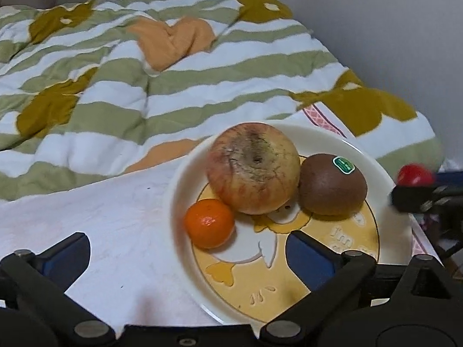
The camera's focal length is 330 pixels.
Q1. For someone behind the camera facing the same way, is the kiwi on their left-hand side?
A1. No

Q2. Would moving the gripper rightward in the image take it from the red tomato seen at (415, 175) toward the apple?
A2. No

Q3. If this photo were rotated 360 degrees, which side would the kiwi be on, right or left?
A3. Right

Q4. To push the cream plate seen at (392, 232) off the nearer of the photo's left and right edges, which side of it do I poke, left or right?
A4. Left

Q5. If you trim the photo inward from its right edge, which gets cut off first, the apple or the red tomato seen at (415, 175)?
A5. The red tomato

